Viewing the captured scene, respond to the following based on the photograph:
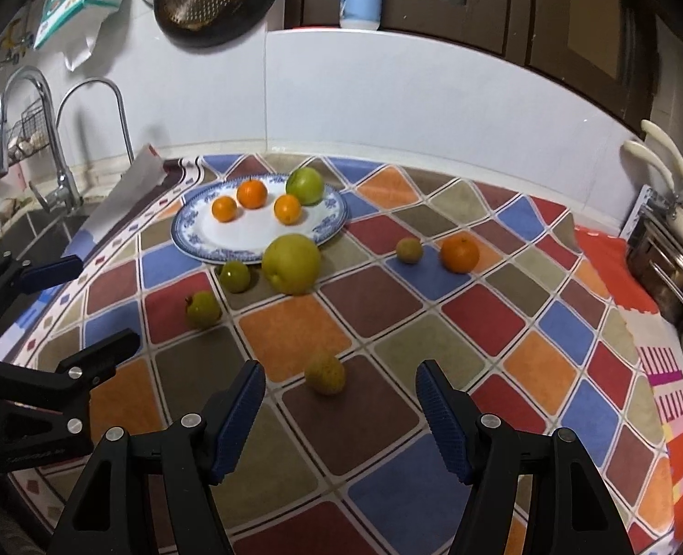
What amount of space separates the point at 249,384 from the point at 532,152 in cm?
49.3

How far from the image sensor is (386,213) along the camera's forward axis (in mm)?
362

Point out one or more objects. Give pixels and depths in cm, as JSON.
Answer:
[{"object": "small brownish fruit", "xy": [409, 250], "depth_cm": 27.6}, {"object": "big yellow-green pear-like fruit", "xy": [292, 264], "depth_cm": 21.9}, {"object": "green apple", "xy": [305, 186], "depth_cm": 33.5}, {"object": "lone orange", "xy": [460, 254], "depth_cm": 26.6}, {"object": "blue-rimmed plate", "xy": [199, 242], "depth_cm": 27.9}, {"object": "small yellowish fruit", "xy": [325, 374], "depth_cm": 16.8}]

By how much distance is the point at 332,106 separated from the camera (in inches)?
14.47

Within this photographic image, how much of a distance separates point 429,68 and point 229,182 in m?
0.338

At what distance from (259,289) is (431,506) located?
0.218m

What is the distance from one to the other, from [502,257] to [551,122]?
0.259 meters

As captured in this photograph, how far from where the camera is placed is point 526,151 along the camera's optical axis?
13.91 inches

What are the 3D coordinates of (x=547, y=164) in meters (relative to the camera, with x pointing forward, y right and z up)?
(0.356, 0.344, 0.194)

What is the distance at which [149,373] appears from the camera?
0.566 feet

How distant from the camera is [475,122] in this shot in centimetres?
34.6

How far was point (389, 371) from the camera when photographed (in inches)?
7.63

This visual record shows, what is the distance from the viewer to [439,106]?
0.341 m

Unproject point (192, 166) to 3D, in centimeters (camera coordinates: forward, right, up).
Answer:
(41.9, -25.8, 19.5)

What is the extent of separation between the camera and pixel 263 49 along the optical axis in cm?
30.8

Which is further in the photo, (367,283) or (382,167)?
(382,167)

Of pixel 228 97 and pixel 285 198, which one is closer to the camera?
pixel 285 198

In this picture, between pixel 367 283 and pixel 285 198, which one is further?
pixel 285 198
